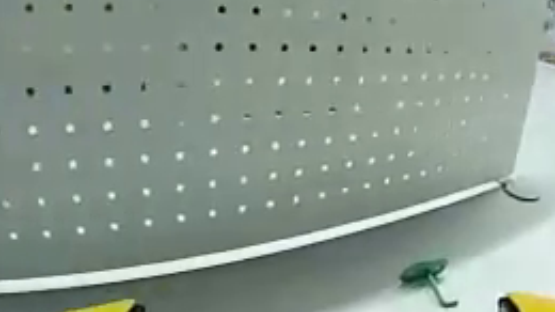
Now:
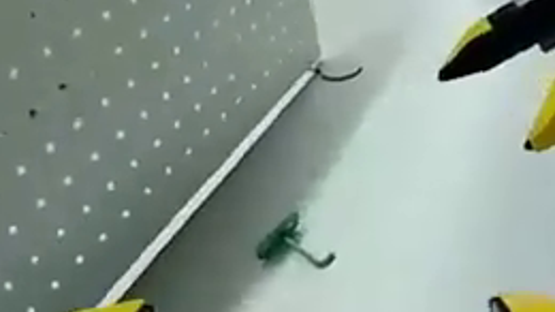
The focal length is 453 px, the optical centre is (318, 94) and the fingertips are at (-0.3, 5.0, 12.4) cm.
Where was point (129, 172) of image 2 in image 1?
[317, 171]
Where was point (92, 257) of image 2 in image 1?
[253, 213]
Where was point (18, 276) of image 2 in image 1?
[190, 187]
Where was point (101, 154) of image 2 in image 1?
[306, 145]
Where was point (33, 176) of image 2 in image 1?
[251, 126]
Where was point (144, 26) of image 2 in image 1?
[387, 73]
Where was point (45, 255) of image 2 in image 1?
[222, 187]
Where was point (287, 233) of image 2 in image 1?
[431, 272]
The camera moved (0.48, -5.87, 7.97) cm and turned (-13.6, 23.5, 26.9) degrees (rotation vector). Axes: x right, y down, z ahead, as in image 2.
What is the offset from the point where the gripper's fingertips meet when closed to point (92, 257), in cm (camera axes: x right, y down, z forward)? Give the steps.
Match in image 1: (253, 213)
Lens distortion: too large to triangulate
Depth ≈ 26.8 cm
Right of the camera ≈ -15.4 cm
Down from the camera ≈ 11.2 cm
Offset = (right, down, depth) − fingertips = (-15.4, 11.2, 26.8) − (-0.3, 5.0, 12.4) = (-15.1, 6.2, 14.4) cm
Between the fingers? no
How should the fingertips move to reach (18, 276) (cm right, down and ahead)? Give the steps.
Match in image 1: (190, 187)
Lens distortion: too large to triangulate
Depth ≈ 21.3 cm
Right of the camera ≈ -18.1 cm
Down from the camera ≈ 11.0 cm
Offset = (right, down, depth) − fingertips = (-18.1, 11.0, 21.3) − (-0.3, 5.0, 12.4) = (-17.8, 6.0, 8.9) cm
Between the fingers? no
